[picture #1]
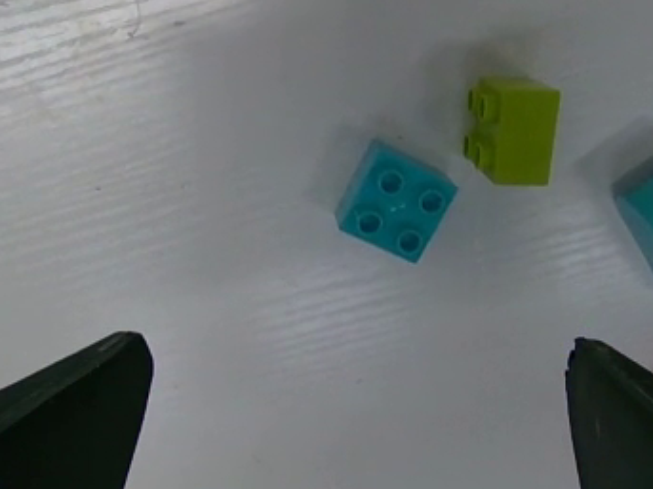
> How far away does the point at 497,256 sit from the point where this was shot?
28.7 centimetres
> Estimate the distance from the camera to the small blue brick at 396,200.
25.6 centimetres
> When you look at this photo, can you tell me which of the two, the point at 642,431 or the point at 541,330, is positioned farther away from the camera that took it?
the point at 541,330
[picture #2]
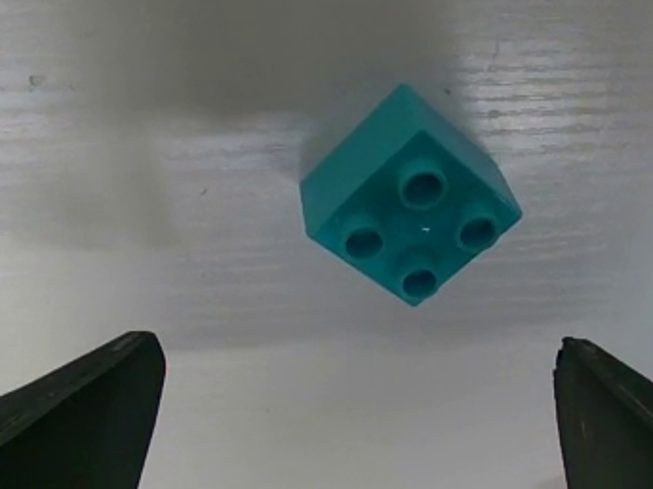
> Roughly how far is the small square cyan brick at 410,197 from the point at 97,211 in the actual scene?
6.6 centimetres
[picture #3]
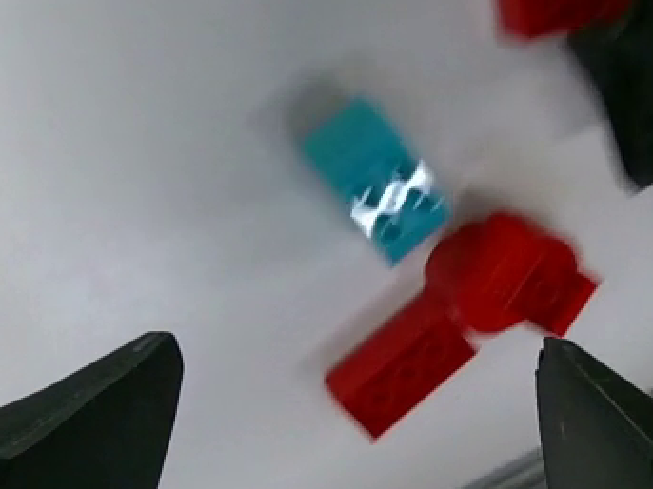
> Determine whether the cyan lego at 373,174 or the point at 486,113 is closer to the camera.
the cyan lego at 373,174
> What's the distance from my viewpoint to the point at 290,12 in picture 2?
13.8 centimetres
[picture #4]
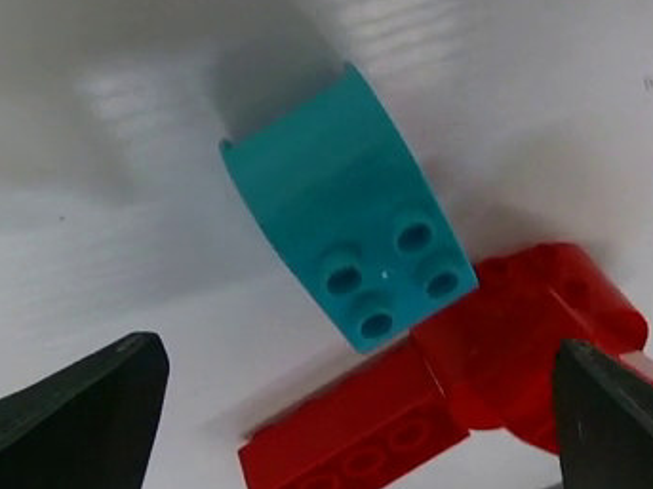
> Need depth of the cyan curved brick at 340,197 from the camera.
14.0 centimetres
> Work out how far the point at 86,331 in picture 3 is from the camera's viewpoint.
29.4 centimetres
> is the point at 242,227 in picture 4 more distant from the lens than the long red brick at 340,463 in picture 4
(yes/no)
no
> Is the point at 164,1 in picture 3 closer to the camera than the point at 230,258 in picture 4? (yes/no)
no
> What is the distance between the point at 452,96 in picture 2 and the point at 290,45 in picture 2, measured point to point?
3.4 centimetres
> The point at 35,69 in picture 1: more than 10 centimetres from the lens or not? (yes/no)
yes
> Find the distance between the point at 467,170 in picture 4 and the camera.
19.3 centimetres
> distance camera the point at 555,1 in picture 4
17.0 centimetres
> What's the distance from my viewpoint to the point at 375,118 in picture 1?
26.6 centimetres
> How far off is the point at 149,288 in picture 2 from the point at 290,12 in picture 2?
7.1 centimetres
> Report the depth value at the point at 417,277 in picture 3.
33.6 centimetres
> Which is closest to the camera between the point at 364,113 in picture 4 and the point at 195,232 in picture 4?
the point at 364,113 in picture 4
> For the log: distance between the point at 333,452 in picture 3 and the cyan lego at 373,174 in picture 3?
15.4 centimetres
